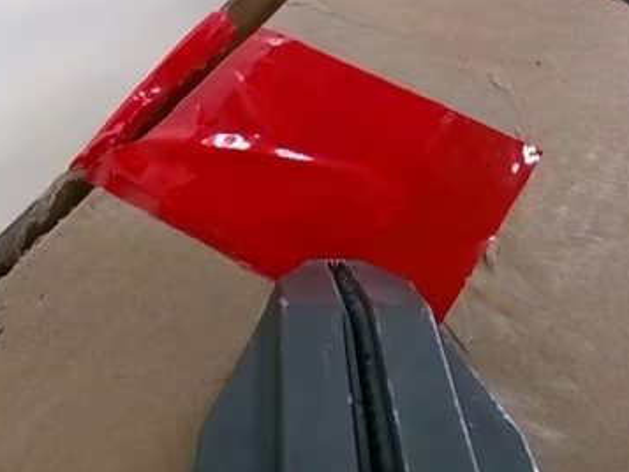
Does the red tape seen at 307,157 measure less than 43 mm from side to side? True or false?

False.

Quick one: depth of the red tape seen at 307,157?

11.7 cm.

